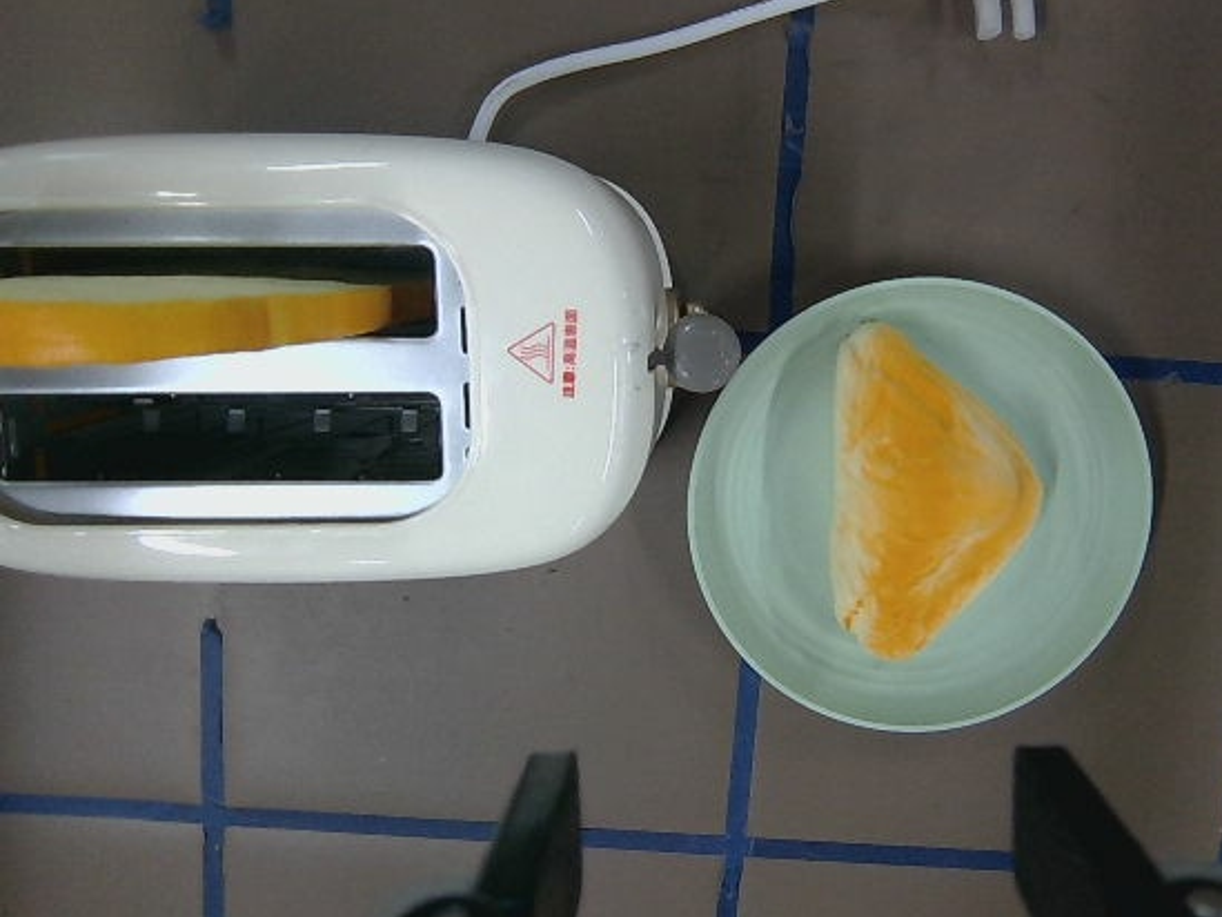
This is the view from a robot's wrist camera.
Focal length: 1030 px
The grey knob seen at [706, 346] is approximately 2.3 cm in width.
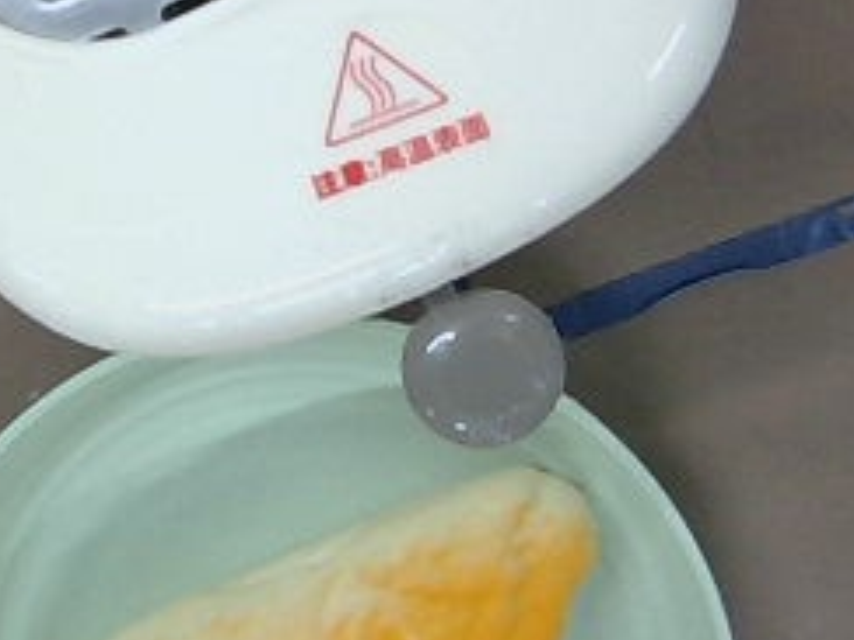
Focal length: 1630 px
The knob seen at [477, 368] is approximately 2.4 cm in width.
